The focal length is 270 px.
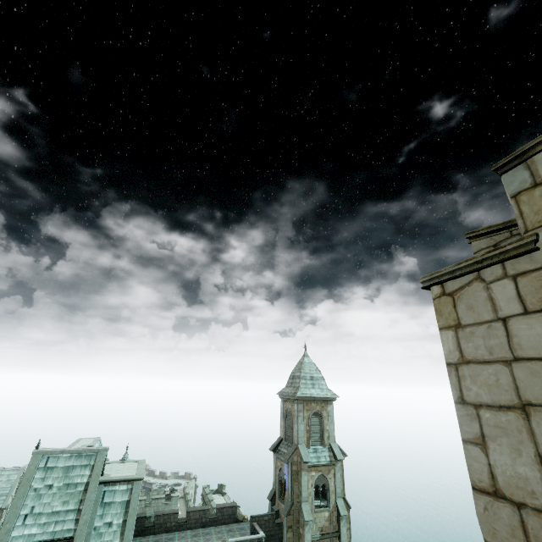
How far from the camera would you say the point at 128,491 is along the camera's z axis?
24.1 metres

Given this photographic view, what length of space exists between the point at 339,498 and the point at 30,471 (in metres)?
28.7

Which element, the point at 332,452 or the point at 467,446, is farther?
the point at 332,452

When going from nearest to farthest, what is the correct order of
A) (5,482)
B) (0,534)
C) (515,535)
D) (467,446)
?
(515,535), (467,446), (0,534), (5,482)

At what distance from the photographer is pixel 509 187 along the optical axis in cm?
255

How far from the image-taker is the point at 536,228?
2.30 meters

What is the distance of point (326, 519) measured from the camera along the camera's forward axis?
27.8 m

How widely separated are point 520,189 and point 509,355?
1488mm

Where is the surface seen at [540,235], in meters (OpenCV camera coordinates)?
(2.26, -0.29, 2.27)

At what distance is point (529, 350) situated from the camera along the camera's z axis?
7.22 feet

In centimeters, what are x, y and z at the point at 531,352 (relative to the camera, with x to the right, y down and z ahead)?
(210, 66, 219)

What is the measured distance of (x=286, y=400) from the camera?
34.3 m

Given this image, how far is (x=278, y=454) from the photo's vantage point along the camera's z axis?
32.0m

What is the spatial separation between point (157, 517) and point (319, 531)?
1662 centimetres

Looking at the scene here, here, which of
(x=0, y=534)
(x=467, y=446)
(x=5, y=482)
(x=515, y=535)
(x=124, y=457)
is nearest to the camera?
(x=515, y=535)

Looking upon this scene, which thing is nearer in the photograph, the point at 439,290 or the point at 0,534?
the point at 439,290

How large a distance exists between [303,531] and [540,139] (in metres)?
35.7

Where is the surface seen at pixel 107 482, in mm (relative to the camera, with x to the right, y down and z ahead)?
(-14372, 18627, 23891)

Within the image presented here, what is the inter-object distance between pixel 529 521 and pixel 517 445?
1.64ft

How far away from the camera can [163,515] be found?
28062 millimetres

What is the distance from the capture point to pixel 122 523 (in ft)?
74.4

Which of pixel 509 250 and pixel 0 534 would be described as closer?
pixel 509 250

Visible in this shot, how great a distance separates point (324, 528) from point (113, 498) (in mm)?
20481
